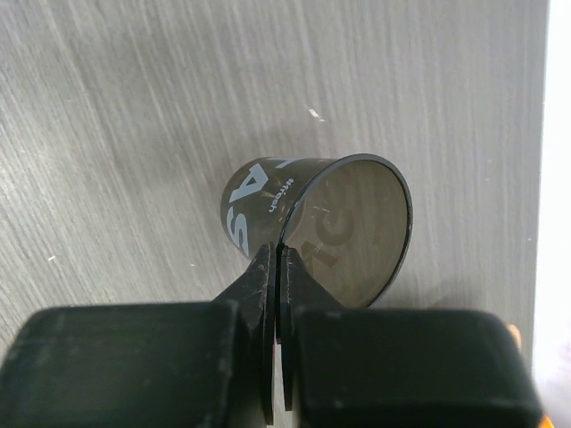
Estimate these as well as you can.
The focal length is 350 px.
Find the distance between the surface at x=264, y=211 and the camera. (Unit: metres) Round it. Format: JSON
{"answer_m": 0.16}
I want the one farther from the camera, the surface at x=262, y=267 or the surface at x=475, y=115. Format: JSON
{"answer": "surface at x=475, y=115"}
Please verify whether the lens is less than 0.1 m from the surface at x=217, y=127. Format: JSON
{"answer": false}
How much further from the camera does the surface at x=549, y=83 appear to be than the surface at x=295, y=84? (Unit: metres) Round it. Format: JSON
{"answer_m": 0.16}
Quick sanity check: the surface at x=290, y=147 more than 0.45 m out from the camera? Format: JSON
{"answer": false}
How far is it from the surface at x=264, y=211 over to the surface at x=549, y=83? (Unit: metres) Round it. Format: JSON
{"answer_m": 0.45}
